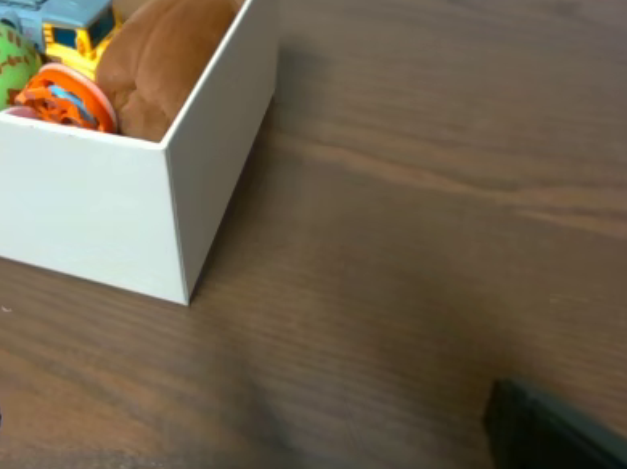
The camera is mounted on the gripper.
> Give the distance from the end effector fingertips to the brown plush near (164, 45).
approx. 20.9 cm
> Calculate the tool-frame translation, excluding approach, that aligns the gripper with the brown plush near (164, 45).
left by 3.7 cm / up by 4.3 cm
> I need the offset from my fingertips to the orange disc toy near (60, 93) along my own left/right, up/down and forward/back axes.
left by 9.0 cm / up by 2.1 cm / forward by 19.2 cm
